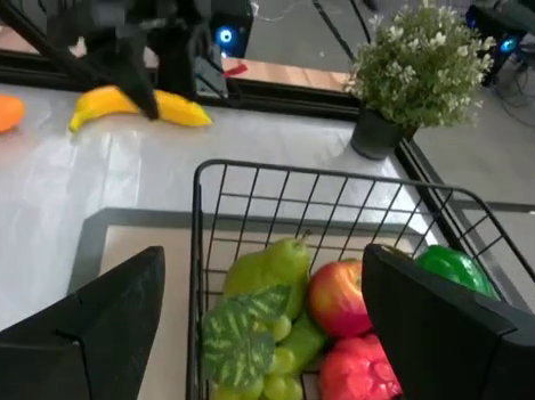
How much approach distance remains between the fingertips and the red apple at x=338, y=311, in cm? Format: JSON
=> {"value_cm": 14.7}
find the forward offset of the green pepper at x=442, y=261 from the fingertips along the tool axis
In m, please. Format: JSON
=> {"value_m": 0.179}
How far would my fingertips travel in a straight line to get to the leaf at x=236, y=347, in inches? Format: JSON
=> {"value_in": 5.3}
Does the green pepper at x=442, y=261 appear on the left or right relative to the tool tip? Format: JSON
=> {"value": "right"}
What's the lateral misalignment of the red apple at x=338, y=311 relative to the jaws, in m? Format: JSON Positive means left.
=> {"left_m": -0.069}
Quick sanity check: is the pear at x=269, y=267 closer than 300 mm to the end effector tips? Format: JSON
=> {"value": true}
